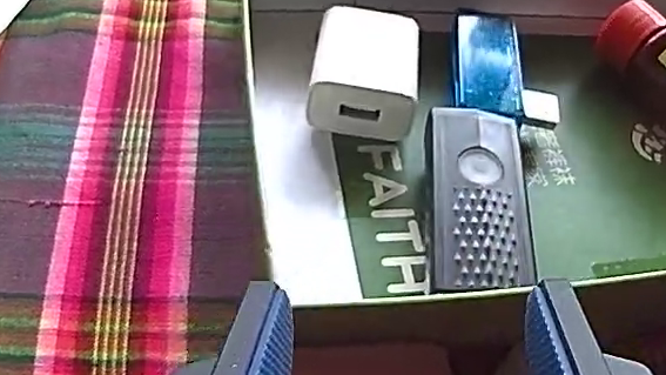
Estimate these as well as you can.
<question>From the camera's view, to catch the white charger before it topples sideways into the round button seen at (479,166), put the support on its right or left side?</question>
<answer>right</answer>
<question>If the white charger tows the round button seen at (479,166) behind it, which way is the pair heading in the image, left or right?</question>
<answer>left</answer>
